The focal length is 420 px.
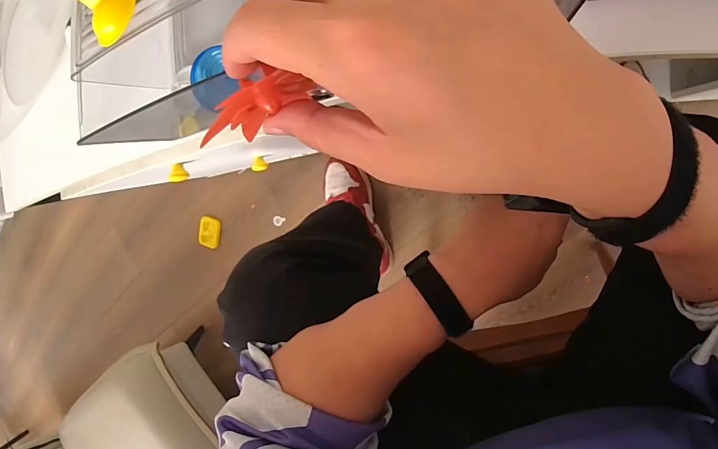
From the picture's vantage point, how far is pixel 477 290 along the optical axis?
317 millimetres

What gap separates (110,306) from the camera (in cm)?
138.6

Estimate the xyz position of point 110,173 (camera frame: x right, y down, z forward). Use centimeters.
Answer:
(-41.7, -8.1, 59.4)

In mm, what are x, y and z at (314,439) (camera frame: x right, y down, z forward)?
(-43, 184, 320)

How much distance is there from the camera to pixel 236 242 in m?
1.162

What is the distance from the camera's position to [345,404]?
33.3cm

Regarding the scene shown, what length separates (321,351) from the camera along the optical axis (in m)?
0.336

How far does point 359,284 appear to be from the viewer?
1.954ft

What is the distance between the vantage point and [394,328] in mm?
318

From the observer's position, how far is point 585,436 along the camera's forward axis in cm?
28.0

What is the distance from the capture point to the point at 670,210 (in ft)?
0.471
